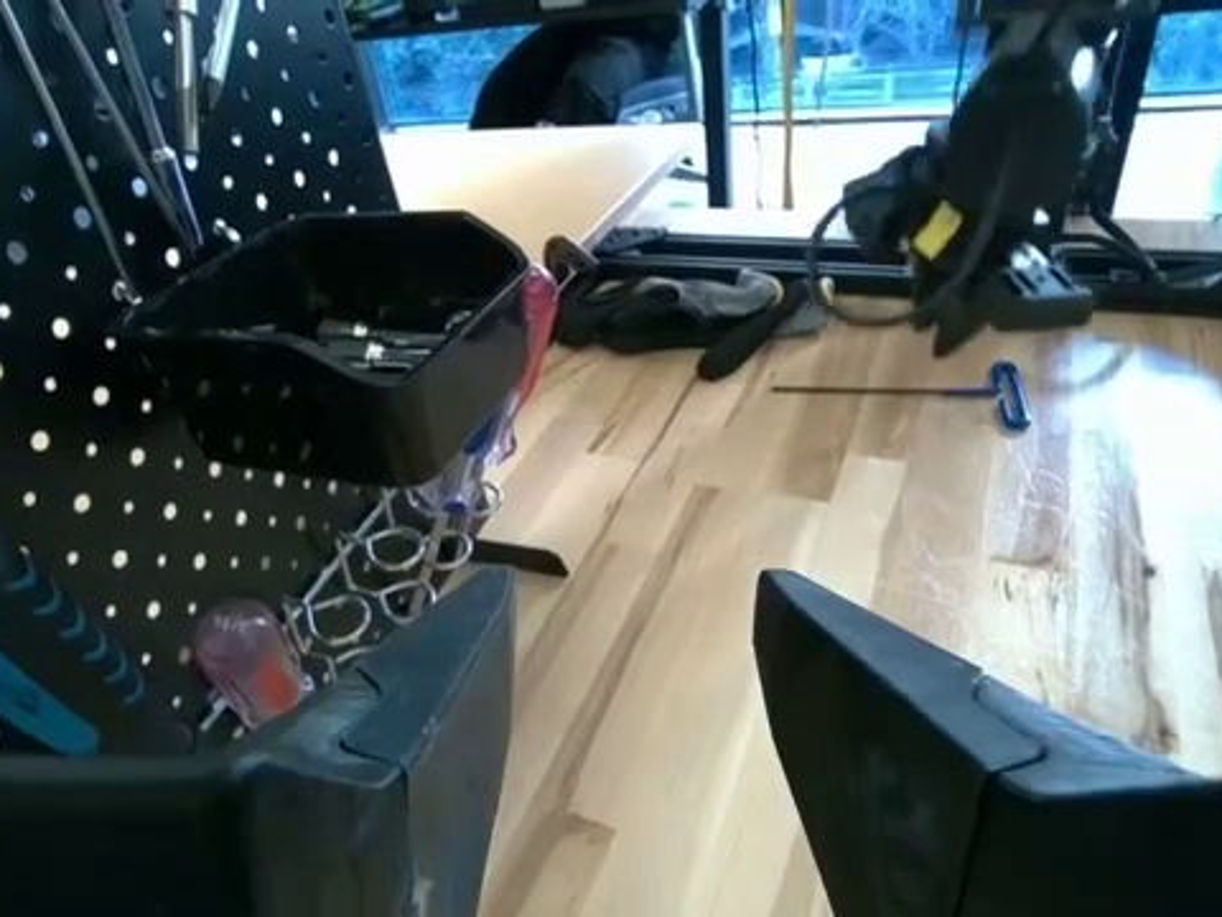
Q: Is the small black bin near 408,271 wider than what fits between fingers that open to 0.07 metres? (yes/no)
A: yes
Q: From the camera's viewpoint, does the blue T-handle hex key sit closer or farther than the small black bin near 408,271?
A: farther
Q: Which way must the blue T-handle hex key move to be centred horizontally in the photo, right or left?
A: left
